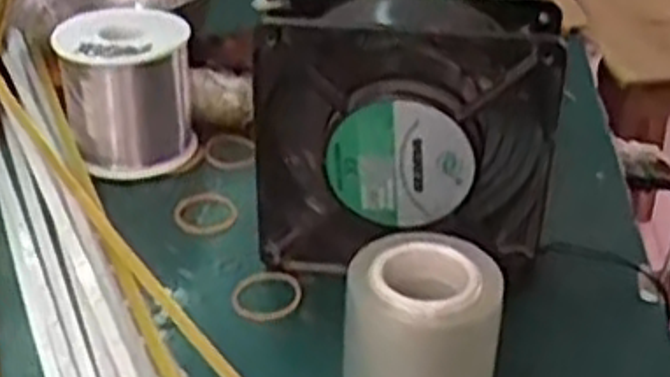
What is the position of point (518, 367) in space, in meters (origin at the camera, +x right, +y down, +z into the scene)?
(0.071, 0.069, 0.399)

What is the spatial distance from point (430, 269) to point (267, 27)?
11.5 cm

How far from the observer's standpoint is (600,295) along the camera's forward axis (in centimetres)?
44.3

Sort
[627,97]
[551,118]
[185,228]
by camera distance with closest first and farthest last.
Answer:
1. [551,118]
2. [185,228]
3. [627,97]

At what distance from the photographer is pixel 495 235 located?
1.458 ft

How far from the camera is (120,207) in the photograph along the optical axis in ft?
1.636

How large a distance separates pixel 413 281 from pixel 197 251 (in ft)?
0.462

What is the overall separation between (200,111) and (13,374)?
0.656ft

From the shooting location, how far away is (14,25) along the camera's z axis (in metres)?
0.619

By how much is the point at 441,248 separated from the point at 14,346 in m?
0.175

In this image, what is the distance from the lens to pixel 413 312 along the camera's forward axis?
34.3cm

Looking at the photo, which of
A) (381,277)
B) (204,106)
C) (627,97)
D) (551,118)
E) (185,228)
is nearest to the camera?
(381,277)

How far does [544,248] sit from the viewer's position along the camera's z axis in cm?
44.4

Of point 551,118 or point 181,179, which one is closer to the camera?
point 551,118

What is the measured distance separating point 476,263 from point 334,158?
90 mm

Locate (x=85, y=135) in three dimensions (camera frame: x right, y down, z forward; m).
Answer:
(-0.125, -0.026, 0.517)

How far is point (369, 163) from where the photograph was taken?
16.65 inches

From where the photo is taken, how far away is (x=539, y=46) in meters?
0.387

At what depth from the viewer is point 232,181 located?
0.519 metres

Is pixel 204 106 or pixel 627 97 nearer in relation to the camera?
pixel 204 106

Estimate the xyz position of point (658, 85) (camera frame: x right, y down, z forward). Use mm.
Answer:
(386, -123, 1235)

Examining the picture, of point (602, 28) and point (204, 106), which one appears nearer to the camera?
point (204, 106)
